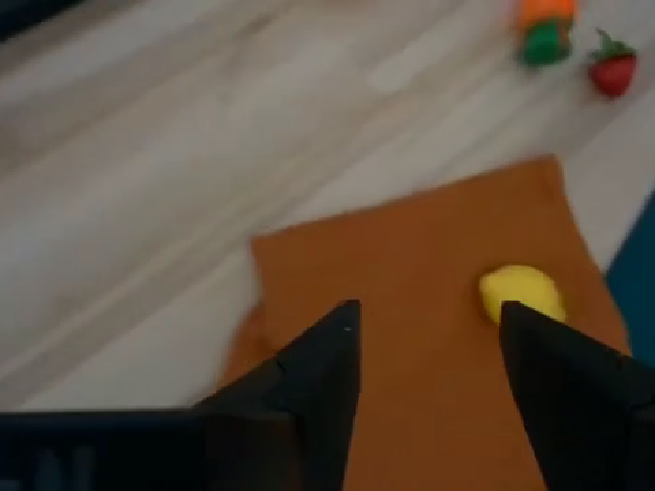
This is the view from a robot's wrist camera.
Relative to the camera, the orange cloth sits at a depth of 29.2 centimetres.
Relative to the camera, the strawberry sits at a depth of 33.7 centimetres.
Relative to the camera, the yellow lemon sits at a depth of 27.9 centimetres.
